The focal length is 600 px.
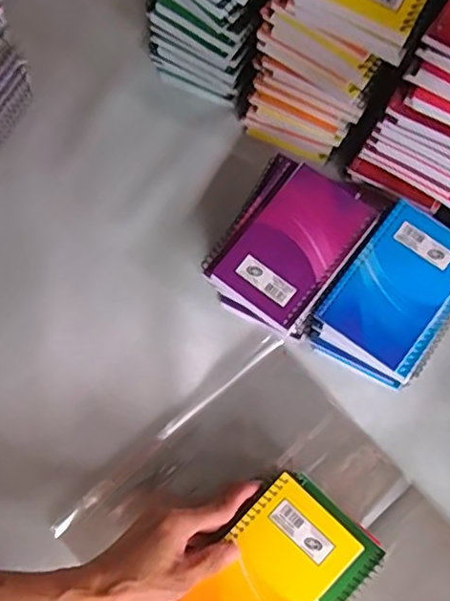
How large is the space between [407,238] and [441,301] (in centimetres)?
6.2

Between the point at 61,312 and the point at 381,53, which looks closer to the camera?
the point at 381,53

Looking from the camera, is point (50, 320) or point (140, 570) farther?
point (50, 320)

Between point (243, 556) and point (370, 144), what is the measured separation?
1.147ft

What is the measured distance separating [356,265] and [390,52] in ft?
0.543

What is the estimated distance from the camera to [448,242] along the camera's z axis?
0.544 m

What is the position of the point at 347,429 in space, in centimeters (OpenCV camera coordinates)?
(10.6, 11.4, 53.0)

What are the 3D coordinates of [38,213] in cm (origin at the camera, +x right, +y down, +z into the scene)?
(-17.9, -8.3, 56.3)

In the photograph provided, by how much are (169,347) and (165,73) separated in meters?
0.282

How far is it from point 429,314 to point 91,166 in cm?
33.8

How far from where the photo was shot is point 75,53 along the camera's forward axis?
631 millimetres

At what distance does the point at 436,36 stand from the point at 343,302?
0.662 ft

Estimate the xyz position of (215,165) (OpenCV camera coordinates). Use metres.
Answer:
(-0.011, -0.129, 0.594)

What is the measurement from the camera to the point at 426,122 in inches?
18.64

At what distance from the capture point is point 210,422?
51.0 centimetres

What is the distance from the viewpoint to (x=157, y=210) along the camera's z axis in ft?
1.893

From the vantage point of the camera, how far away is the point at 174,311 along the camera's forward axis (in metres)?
0.546

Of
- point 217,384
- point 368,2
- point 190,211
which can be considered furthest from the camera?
point 190,211

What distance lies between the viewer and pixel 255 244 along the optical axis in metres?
0.516

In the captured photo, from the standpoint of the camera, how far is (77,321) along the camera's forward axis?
1.784 feet

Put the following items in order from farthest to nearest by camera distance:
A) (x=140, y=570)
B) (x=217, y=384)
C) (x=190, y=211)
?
(x=190, y=211) → (x=217, y=384) → (x=140, y=570)

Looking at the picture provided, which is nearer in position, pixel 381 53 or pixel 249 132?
pixel 381 53

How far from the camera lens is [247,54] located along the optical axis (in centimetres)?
56.2
